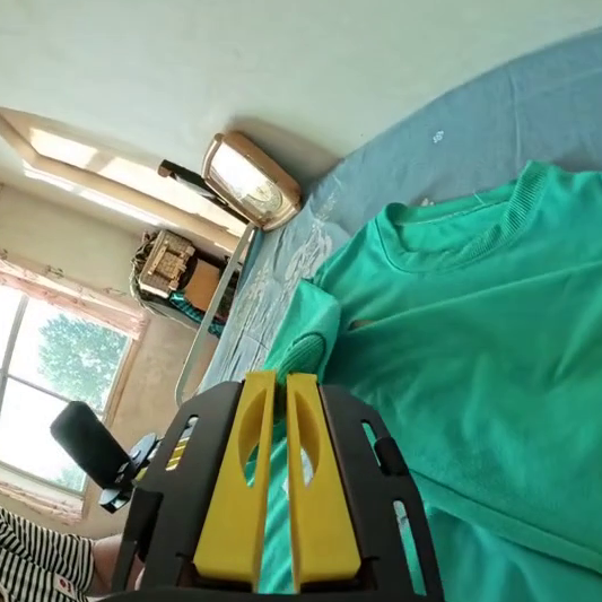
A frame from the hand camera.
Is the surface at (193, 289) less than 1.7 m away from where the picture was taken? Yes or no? No
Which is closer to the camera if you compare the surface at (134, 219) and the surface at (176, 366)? The surface at (134, 219) is closer to the camera.
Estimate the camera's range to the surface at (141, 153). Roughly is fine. The camera is 1.7 m from the surface at (141, 153).
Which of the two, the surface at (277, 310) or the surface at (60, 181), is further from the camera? The surface at (60, 181) lies farther out.
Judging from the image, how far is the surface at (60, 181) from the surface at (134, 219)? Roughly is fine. I get 1.0 m.
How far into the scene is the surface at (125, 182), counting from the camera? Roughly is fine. About 2.6 m from the camera.
